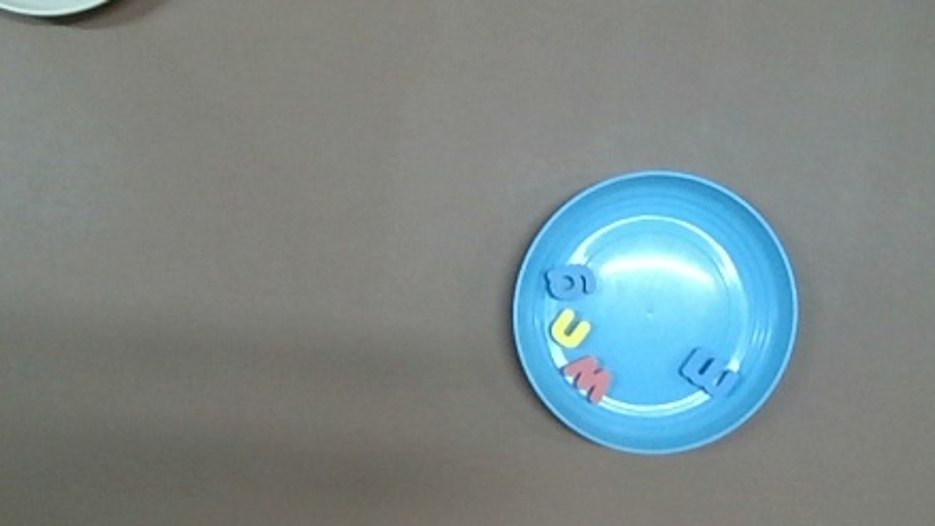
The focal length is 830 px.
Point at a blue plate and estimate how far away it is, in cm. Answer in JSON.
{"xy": [657, 284], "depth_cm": 58.8}
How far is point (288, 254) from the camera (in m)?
0.596
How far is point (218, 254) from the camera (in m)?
0.597
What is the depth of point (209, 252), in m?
0.597
